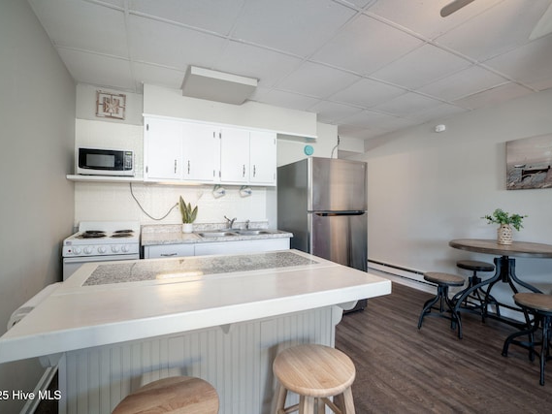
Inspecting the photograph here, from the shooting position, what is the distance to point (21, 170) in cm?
160

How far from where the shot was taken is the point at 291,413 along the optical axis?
1267 millimetres

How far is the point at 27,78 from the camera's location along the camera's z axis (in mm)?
1672

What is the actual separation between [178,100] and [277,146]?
1401 millimetres

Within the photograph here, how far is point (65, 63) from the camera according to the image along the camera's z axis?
2383mm

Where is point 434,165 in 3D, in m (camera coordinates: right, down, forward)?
(2.38, -0.63, 3.76)

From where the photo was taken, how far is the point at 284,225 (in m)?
3.42

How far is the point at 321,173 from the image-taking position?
300cm

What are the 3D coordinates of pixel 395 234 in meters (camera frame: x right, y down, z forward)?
(2.05, 0.47, 4.32)

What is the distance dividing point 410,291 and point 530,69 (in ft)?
9.75

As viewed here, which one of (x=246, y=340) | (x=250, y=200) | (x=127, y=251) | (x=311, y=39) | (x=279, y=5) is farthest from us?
(x=250, y=200)

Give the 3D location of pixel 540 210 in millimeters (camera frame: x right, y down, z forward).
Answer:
(2867, 42, 2674)

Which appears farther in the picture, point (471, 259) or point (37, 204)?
point (471, 259)

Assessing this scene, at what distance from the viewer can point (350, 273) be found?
47.0 inches

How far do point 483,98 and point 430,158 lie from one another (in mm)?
1031

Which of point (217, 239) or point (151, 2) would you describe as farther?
point (217, 239)

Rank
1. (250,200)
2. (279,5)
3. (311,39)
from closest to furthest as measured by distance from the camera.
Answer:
(279,5), (311,39), (250,200)

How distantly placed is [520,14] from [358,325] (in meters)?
2.87

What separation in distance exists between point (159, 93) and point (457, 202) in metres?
3.99

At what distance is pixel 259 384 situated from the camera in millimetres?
1318

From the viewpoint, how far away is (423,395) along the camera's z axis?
1700 mm

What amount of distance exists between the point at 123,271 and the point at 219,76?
206cm

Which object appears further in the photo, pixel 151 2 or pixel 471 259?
pixel 471 259
